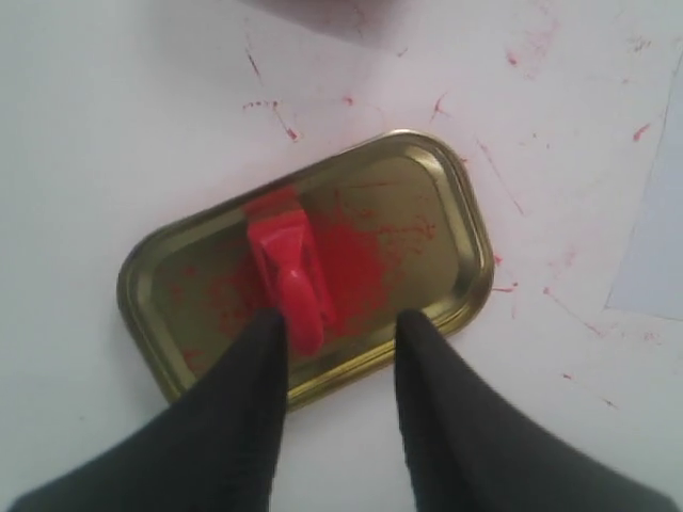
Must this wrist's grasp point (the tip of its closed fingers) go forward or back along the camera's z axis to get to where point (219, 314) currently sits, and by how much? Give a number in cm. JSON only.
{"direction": "forward", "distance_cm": 8.5}

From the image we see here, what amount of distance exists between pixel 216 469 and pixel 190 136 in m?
0.145

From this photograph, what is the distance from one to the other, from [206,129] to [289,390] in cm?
10.8

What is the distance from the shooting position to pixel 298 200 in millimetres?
202

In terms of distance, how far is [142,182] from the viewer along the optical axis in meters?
0.192

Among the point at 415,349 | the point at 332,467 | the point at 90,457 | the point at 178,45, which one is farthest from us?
the point at 332,467

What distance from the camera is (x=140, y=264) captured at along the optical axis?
19.4 cm

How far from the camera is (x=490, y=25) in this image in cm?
20.7

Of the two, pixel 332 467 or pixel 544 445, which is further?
pixel 332 467

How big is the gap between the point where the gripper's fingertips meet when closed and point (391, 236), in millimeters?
100

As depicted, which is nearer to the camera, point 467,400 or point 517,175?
point 467,400

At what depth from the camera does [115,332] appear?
0.655 ft

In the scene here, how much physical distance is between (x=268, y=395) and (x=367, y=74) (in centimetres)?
13.9

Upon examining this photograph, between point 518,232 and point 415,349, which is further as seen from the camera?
point 518,232

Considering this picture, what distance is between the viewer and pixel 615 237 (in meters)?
0.233

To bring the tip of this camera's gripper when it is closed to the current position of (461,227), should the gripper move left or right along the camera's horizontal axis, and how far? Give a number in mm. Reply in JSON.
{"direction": "right", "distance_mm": 50}

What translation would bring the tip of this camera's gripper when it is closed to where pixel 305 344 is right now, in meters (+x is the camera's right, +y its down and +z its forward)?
(-0.010, 0.001, 0.039)

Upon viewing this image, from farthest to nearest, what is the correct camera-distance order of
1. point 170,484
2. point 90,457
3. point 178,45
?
point 90,457 > point 178,45 > point 170,484

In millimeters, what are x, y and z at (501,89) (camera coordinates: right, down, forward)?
(65, -58, 212)

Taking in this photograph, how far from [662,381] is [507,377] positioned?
8.0cm

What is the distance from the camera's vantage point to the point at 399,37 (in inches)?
7.89

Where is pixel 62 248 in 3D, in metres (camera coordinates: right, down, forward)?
(-0.100, 0.005, 0.191)

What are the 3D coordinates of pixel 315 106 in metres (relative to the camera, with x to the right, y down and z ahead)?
(-0.009, -0.048, 0.198)

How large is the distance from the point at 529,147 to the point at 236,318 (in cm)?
13.8

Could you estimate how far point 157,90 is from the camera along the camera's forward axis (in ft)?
0.615

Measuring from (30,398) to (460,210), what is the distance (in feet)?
0.590

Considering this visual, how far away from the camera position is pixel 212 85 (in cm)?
19.0
